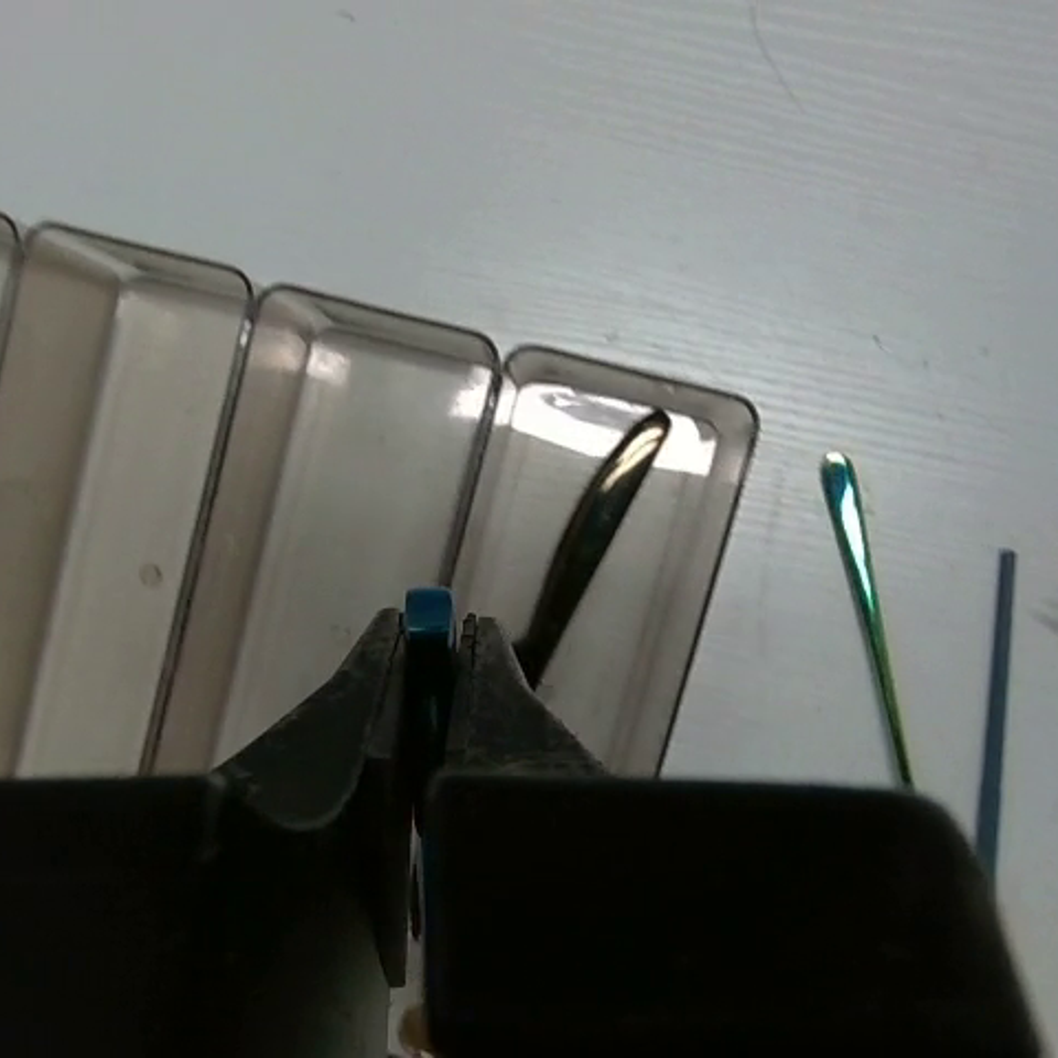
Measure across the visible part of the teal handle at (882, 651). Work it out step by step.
Physical size: about 11.7 cm
Edges: (832, 452), (912, 770)
Size in the image = sqrt((912 - 832)^2 + (770 - 452)^2) = 328 px
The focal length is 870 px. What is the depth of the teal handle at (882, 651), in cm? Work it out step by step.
Depth = focal length * physical size / size in the image = 870 * 11.7 / 328 = 31.0 cm
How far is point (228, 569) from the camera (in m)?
0.33
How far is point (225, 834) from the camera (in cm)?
4.2
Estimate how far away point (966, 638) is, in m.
0.30
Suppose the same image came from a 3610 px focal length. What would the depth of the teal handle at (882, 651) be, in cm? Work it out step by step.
Depth = focal length * physical size / size in the image = 3610 * 11.7 / 328 = 128.8 cm
